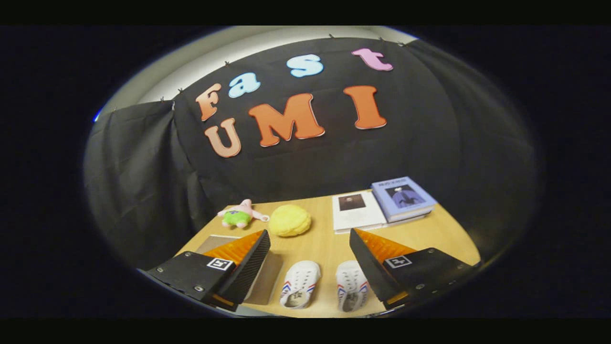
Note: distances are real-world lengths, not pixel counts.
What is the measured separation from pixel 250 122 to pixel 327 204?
2.094 feet

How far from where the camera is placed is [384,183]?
1.945 feet

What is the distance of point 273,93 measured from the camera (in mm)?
677

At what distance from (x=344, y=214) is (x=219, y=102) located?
0.97 metres

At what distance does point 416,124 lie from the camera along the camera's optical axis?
0.63m

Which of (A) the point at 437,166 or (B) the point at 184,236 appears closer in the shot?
(A) the point at 437,166

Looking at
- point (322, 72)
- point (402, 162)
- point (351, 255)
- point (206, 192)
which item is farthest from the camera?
point (206, 192)

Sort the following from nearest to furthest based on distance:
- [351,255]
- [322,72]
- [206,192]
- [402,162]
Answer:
1. [351,255]
2. [322,72]
3. [402,162]
4. [206,192]

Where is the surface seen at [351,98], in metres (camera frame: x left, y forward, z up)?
(-0.198, 0.638, 0.439)

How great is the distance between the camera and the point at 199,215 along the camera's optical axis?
98.3cm

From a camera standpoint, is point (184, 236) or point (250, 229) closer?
point (250, 229)

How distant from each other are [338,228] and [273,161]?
0.56 meters

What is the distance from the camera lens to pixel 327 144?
762 millimetres

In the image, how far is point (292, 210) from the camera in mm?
547

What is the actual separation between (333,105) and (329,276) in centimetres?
77.5

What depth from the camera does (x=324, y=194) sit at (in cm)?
89.1

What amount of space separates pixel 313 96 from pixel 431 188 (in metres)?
0.91

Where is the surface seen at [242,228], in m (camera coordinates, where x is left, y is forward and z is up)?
(0.324, 0.664, -0.273)

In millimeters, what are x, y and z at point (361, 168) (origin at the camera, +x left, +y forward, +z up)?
(-270, 789, 60)

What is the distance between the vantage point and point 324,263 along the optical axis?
1.264 ft

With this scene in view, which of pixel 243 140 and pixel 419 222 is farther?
pixel 243 140

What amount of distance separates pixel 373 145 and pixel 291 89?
522mm

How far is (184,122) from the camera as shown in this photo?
0.80m
